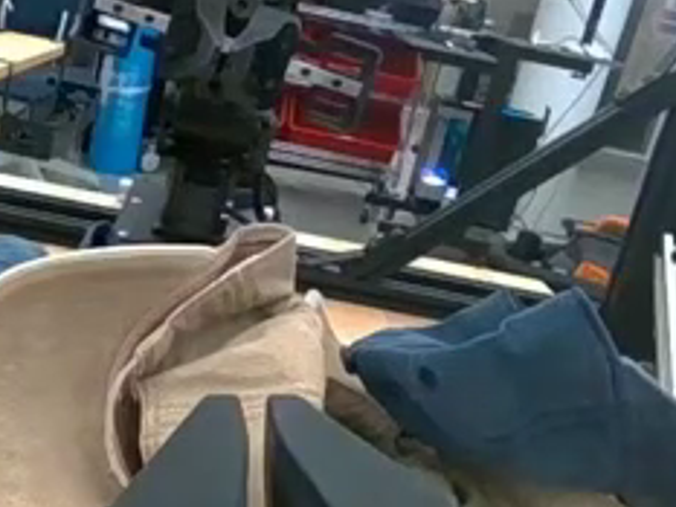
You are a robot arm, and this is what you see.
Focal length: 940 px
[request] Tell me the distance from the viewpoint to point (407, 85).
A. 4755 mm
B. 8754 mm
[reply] A. 4755 mm
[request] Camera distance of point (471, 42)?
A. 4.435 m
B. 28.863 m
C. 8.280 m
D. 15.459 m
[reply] A. 4.435 m
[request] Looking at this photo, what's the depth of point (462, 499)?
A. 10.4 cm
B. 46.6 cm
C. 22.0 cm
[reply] B. 46.6 cm
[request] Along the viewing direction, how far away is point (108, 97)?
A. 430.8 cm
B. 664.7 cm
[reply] A. 430.8 cm
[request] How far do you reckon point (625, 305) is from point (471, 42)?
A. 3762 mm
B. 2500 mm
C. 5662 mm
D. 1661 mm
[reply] A. 3762 mm
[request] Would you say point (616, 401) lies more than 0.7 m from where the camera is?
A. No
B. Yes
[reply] A. No
